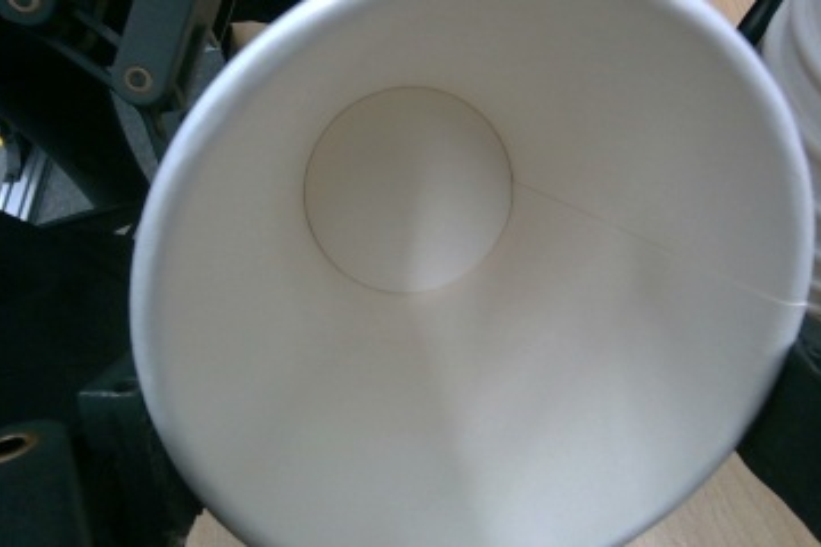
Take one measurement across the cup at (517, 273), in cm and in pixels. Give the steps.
Physical span ≈ 8.4 cm
Endpoints: (133, 273), (808, 273)
Apparent span = 808 − 133 = 675 px
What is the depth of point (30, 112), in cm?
37.4
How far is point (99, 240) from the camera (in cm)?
31.8
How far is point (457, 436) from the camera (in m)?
0.089
